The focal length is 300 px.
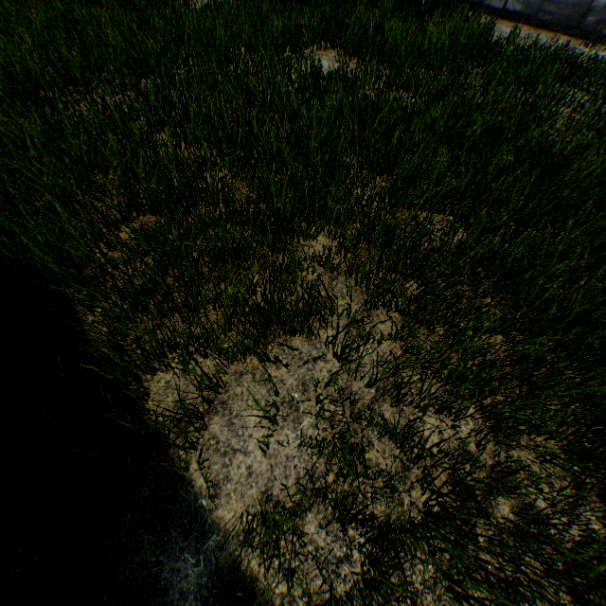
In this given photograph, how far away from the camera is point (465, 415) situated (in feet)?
8.37

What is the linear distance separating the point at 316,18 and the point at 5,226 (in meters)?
7.88

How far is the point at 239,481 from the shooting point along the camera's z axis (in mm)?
2242

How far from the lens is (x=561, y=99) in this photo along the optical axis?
5203 mm

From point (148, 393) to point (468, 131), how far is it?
5365 mm

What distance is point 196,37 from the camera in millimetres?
6109

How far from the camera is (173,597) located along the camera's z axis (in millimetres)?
1894

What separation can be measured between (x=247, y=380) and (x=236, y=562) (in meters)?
1.23

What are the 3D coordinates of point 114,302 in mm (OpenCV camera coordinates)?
(-1643, -4, 2635)

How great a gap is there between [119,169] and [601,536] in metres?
4.94

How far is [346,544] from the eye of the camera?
206 centimetres

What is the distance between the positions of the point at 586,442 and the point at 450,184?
2.85 metres

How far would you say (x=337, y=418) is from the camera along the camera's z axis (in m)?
2.51

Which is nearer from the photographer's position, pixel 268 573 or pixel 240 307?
pixel 268 573

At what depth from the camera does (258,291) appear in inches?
118

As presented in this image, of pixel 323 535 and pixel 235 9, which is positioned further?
pixel 235 9

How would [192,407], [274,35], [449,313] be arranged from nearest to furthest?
[192,407] → [449,313] → [274,35]

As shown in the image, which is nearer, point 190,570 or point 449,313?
point 190,570

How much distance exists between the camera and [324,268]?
3.32 m

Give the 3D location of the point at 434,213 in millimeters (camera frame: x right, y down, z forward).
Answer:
(1681, -1147, 3883)

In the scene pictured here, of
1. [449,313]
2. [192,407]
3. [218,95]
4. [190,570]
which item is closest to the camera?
[190,570]

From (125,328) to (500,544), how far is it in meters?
3.25

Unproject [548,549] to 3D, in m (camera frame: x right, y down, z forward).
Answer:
(1.54, 1.54, 1.90)
